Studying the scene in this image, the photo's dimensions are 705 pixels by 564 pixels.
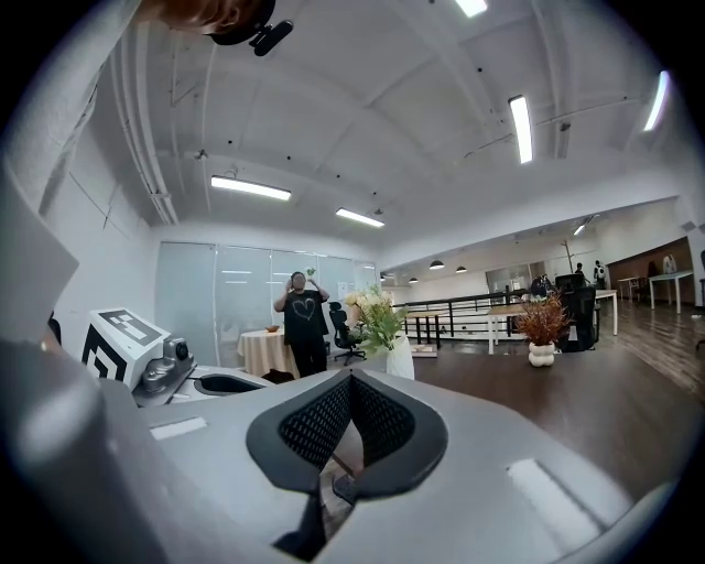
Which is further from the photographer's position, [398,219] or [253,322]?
[398,219]

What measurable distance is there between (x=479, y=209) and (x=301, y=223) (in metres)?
4.041

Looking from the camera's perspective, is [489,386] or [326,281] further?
[326,281]

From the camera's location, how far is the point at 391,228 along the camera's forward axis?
188.76 inches

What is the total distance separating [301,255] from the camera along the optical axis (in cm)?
362.3

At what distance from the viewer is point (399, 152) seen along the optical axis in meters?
2.482

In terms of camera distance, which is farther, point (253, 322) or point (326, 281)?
point (326, 281)

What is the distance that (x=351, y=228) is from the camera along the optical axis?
4628 mm

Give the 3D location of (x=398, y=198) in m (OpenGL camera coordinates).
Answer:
(1.146, 2.231, -3.836)

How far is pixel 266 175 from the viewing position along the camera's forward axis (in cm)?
257.7

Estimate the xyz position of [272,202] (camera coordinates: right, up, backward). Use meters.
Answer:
(-1.779, 1.891, -3.257)

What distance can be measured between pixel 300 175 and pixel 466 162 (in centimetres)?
331.2

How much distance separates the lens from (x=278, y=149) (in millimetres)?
2159

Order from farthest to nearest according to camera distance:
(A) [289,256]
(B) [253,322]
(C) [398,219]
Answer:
(C) [398,219]
(A) [289,256]
(B) [253,322]

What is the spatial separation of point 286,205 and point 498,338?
17.746 feet

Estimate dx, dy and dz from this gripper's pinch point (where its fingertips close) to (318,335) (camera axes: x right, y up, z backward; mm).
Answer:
(-440, -585, -2021)

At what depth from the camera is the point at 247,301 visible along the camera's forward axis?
9.191ft

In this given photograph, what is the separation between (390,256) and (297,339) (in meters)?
3.726

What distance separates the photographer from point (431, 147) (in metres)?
2.304

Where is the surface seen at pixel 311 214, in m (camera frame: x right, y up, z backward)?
(-1.041, 1.827, -3.907)

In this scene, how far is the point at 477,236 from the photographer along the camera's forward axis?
295.7cm

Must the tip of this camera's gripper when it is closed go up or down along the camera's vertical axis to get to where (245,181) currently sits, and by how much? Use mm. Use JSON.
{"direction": "up", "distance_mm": 1525}

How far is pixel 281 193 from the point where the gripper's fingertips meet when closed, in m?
2.788

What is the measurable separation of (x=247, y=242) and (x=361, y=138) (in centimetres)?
282.9

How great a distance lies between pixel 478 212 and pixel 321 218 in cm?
370.4

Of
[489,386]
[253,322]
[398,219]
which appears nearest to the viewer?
[489,386]

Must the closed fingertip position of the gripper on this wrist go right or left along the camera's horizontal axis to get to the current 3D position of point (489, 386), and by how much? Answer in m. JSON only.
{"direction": "right", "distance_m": 0.438}
